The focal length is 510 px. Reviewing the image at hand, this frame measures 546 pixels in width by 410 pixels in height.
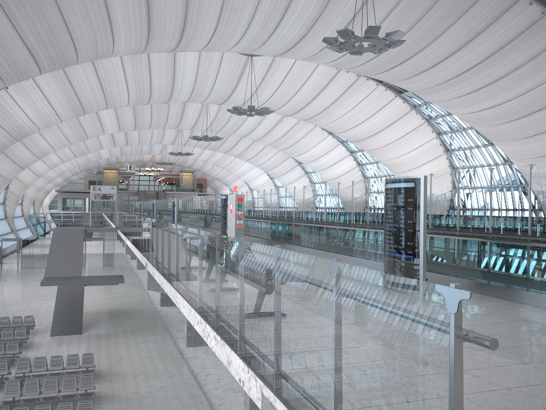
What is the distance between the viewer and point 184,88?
152 feet

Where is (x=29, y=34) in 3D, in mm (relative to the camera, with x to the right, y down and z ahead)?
(-11925, -8361, 24897)

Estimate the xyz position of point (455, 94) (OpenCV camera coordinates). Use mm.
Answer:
(13471, -8108, 37425)

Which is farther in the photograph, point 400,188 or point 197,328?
point 400,188

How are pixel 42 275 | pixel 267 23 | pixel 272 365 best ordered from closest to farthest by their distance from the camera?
pixel 272 365 < pixel 267 23 < pixel 42 275

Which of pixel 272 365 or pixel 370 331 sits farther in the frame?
pixel 272 365

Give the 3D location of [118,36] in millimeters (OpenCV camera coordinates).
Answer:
(-8548, -9310, 28187)

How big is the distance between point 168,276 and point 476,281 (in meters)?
5.25

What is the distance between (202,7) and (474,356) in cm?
2624

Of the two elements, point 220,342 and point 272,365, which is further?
point 220,342

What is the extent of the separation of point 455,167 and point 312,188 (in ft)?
129

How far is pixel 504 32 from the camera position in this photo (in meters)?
31.1

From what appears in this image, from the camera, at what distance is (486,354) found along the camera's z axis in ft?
15.5

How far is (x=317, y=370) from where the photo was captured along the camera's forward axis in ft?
9.77

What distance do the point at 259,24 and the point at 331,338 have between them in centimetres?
2942

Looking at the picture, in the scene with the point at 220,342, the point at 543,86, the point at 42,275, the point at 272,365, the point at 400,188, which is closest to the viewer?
the point at 272,365

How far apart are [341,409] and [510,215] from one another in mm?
8210

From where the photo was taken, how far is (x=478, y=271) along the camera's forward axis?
835cm

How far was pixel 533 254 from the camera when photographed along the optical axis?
7297mm

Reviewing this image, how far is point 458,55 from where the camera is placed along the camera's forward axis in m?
33.1

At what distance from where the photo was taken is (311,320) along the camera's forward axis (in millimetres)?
3068

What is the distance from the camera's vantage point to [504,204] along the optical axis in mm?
9838

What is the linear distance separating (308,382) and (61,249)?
26.5 meters
